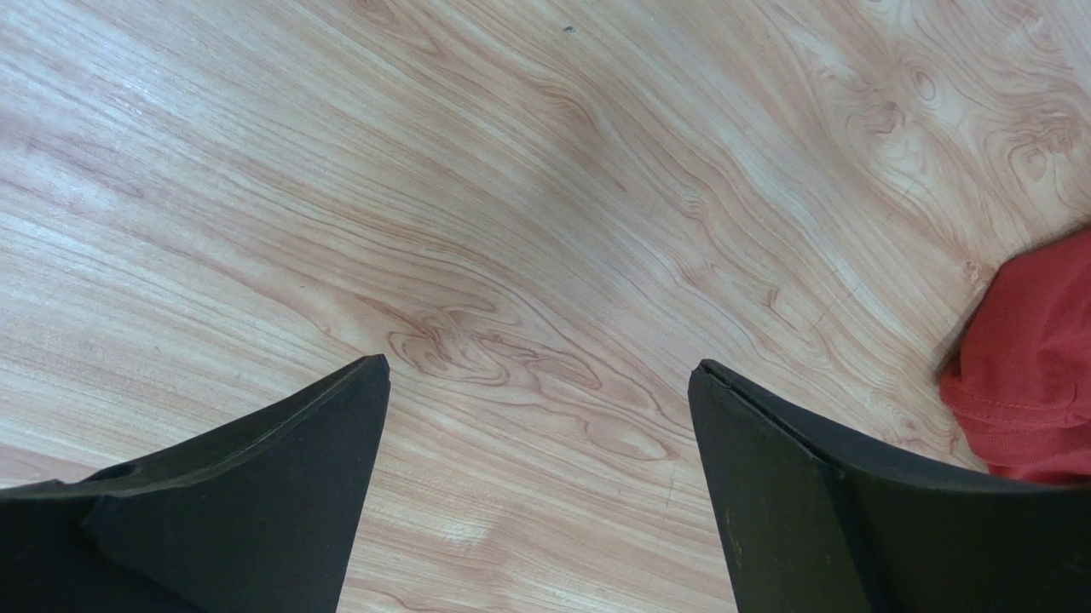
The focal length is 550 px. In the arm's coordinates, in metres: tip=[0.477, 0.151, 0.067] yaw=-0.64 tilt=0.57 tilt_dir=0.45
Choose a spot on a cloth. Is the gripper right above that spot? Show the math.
Cloth: pixel (1017, 377)
Where the gripper would land: (500, 307)
Error right in the picture ~ 0.215 m
Error up in the picture ~ -0.046 m
Picture right, in the arm's axes = (cos(yaw), sin(yaw)) = (cos(-0.64), sin(-0.64)) = (0.802, -0.597)
Picture up, in the arm's axes = (-sin(yaw), cos(yaw)) = (0.597, 0.802)
Move = error right * picture right + error up * picture up = 0.215 * (0.802, -0.597) + (-0.046) * (0.597, 0.802) = (0.145, -0.165) m
Goal = tip + move = (0.477, 0.151) + (0.145, -0.165) = (0.622, -0.014) m
Distance to move = sqrt(0.145**2 + (-0.165)**2) = 0.220 m
Lined up (within 0.02 m)? 0.220 >= 0.02, so no
